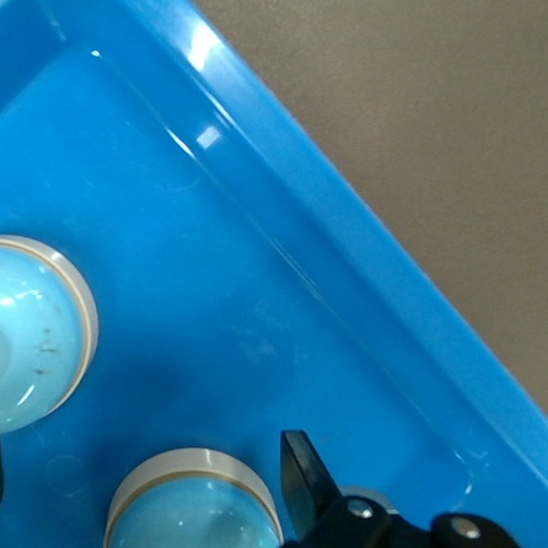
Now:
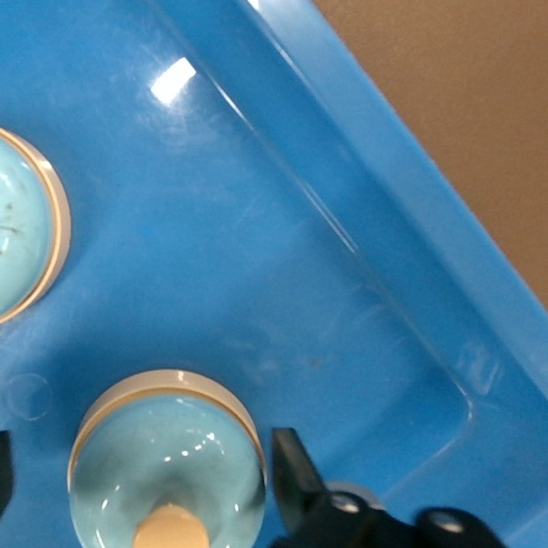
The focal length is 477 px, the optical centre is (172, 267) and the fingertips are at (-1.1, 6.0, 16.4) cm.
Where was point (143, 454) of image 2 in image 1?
[172, 537]
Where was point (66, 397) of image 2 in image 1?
[99, 475]
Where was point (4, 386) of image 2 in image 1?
[43, 467]
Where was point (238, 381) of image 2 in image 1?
[259, 456]
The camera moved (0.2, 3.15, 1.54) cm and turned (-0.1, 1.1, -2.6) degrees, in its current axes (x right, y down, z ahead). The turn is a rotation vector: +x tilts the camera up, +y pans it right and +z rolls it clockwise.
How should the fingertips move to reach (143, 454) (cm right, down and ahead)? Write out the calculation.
Same point in image 1: (172, 537)
Lens distortion: small
Corrected for the turn = (172, 537) rotated by (0.1, -1.1, 2.6) degrees = (151, 536)
Disparity in y = 536 - 454 = 82 px
Pixels from centre = 536 - 267 = 269 px
Depth = (focal length × move down - pixels from centre × move ahead) / disparity = (477 × 3.15 - 269 × 1.54) / 82 = (1502.55 - 414.26) / 82 = 1088.29 / 82 = 13.3 cm
Right of the camera = (x - centre x) × depth / focal length = (143 - 172) × 13.3 / 477 = -0.8 cm
Down from the camera = (y - centre y) × depth / focal length = (454 - 267) × 13.3 / 477 = 5.2 cm
From the fingertips = (right, down, depth) - fingertips = (-0.8, 5.2, 13.3) - (-1.1, 6.0, 16.4) = (0.3, -0.8, -3.1) cm
Between the fingers? maybe
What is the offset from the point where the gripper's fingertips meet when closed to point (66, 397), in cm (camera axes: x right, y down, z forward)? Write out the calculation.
Same point in image 1: (99, 475)
Lens distortion: small
Corrected for the turn = (99, 475) rotated by (0.1, -1.1, 2.6) degrees = (80, 471)
Disparity in y = 471 - 397 = 74 px
Pixels from centre = 471 - 267 = 204 px
Depth = (focal length × move down - pixels from centre × move ahead) / disparity = (477 × 3.15 - 204 × 1.54) / 74 = (1502.55 - 314.16) / 74 = 1188.39 / 74 = 16.1 cm
Right of the camera = (x - centre x) × depth / focal length = (66 - 172) × 16.1 / 477 = -3.6 cm
Down from the camera = (y - centre y) × depth / focal length = (397 - 267) × 16.1 / 477 = 4.4 cm
From the fingertips = (right, down, depth) - fingertips = (-3.6, 4.4, 16.1) - (-1.1, 6.0, 16.4) = (-2.5, -1.6, -0.3) cm
Between the fingers? maybe
